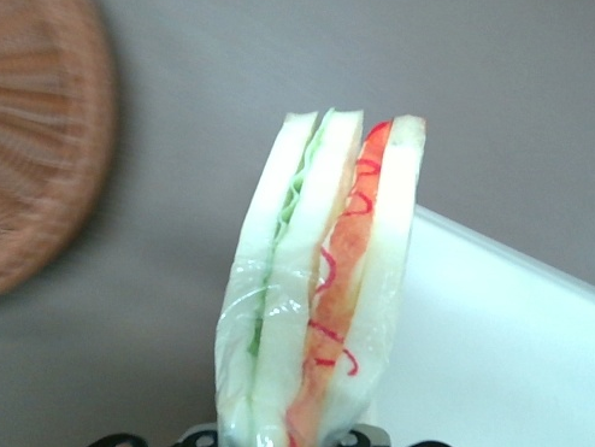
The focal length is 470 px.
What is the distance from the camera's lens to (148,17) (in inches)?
13.89

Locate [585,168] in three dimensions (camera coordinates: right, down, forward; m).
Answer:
(0.241, -0.047, 0.374)

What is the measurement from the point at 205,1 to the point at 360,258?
295 millimetres

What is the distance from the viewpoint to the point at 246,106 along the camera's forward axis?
0.36 m

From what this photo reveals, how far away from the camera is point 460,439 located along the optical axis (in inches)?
15.74

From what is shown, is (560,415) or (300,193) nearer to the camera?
(300,193)

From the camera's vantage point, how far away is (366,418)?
1.244ft

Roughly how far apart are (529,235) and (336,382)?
33.0 centimetres

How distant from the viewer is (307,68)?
0.36m

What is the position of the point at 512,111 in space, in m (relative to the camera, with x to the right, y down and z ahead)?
(0.173, -0.090, 0.368)

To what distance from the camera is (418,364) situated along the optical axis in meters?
0.39

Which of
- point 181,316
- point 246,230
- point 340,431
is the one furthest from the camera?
point 181,316

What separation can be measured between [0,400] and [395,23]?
0.43 metres

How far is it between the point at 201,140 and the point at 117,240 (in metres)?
0.10

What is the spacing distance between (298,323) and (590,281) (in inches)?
14.66

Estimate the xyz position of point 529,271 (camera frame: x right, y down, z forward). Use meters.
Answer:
(0.199, 0.041, 0.383)

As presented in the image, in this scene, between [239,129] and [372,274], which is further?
[239,129]

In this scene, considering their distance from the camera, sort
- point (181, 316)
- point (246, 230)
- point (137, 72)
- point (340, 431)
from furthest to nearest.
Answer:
1. point (181, 316)
2. point (137, 72)
3. point (246, 230)
4. point (340, 431)

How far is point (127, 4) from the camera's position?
351 mm

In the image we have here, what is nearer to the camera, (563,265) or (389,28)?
(389,28)

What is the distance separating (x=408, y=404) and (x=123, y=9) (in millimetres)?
383

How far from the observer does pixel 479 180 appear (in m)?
0.37

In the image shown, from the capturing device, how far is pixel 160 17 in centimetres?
35.3
